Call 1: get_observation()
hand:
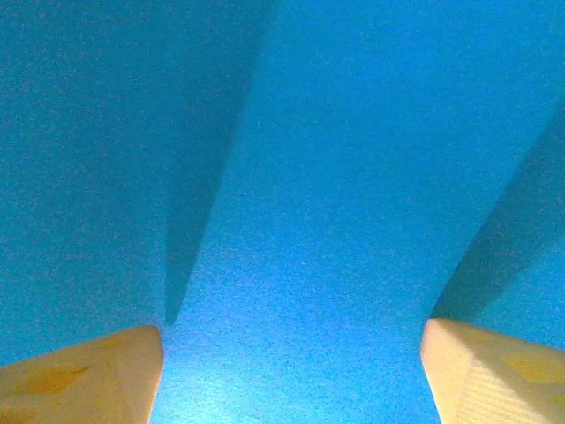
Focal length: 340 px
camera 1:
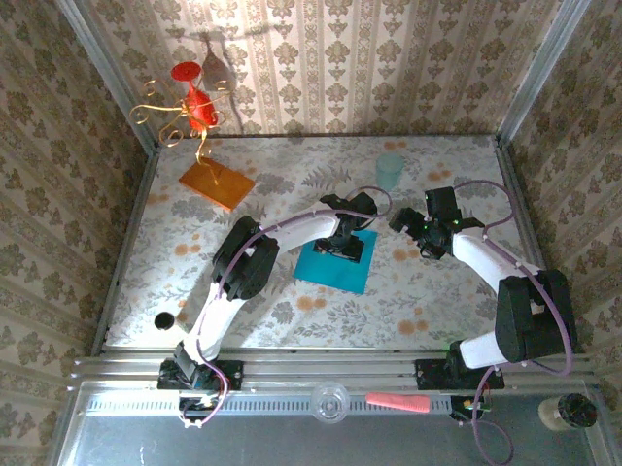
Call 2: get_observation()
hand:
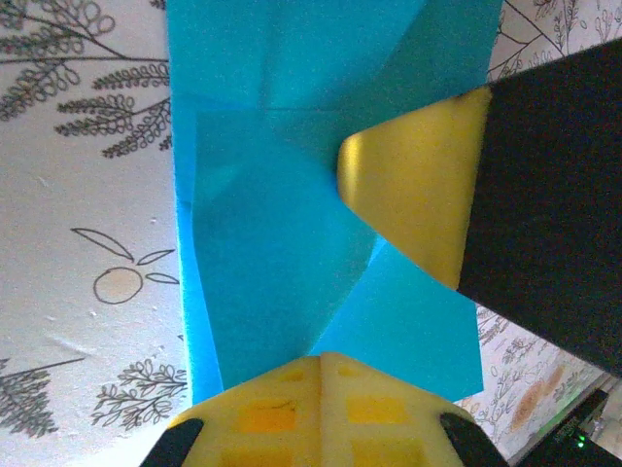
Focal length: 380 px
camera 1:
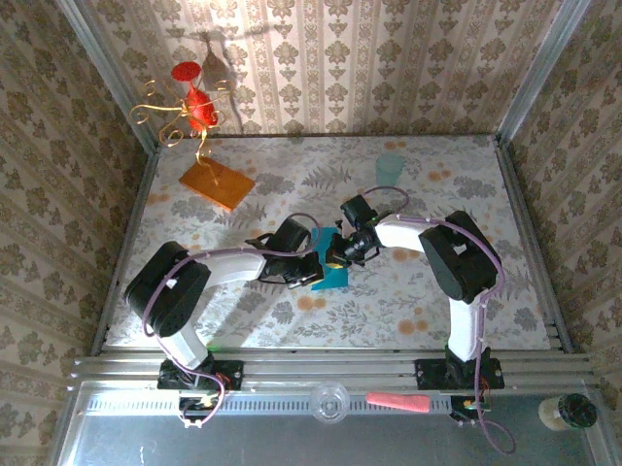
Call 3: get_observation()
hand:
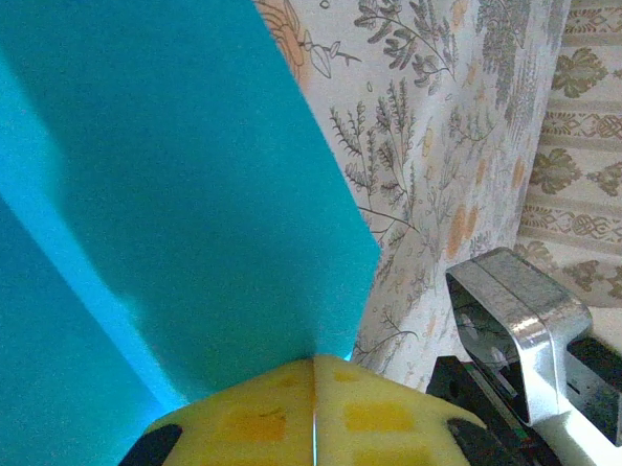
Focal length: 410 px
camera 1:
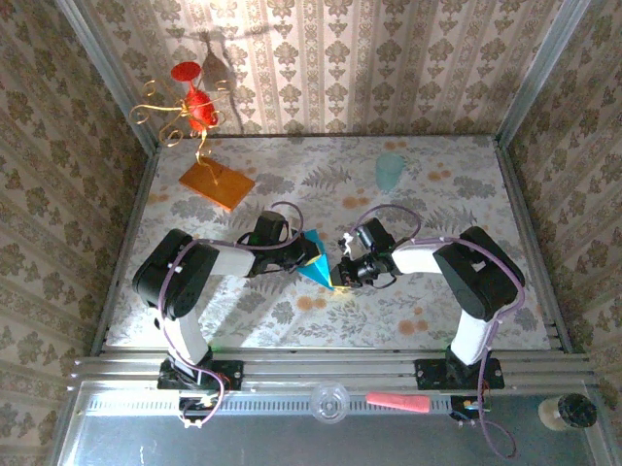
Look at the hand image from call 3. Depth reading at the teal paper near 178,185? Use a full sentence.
Relative to the camera, the teal paper near 178,185 sits at a depth of 0.062 meters.
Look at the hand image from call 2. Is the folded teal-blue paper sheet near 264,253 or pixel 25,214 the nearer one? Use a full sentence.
Depth-wise, of the folded teal-blue paper sheet near 264,253 and pixel 25,214, the nearer is pixel 25,214.
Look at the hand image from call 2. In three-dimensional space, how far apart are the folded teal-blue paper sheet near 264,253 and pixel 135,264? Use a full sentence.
The direct distance between the folded teal-blue paper sheet near 264,253 and pixel 135,264 works out to 0.028 meters.
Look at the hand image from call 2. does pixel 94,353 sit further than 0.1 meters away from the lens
no
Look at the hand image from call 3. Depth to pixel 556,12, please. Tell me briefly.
Measured from the camera, pixel 556,12 is 0.442 meters away.
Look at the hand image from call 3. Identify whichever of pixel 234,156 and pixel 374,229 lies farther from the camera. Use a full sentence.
From the camera's viewpoint, the farther of pixel 234,156 and pixel 374,229 is pixel 374,229.
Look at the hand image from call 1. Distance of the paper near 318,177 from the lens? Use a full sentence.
From where the picture was taken, the paper near 318,177 is about 0.080 meters away.
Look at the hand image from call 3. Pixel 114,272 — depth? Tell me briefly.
Pixel 114,272 has a depth from the camera of 0.063 meters.
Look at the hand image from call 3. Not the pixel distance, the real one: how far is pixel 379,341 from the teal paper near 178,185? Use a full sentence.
The distance separating pixel 379,341 and the teal paper near 178,185 is roughly 0.164 meters.
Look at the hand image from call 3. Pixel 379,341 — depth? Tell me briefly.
The depth of pixel 379,341 is 0.204 meters.
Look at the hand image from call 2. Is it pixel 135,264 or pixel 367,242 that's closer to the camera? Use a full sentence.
For pixel 135,264 versus pixel 367,242, closer to the camera is pixel 135,264.
